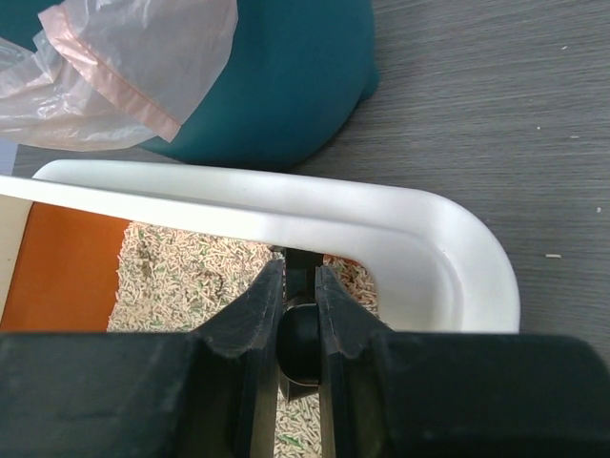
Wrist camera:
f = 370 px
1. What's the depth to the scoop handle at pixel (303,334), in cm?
Approximately 10.4 centimetres.
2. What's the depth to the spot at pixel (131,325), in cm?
Approximately 35.6 centimetres.
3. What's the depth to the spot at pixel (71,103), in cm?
Approximately 11.7 centimetres.
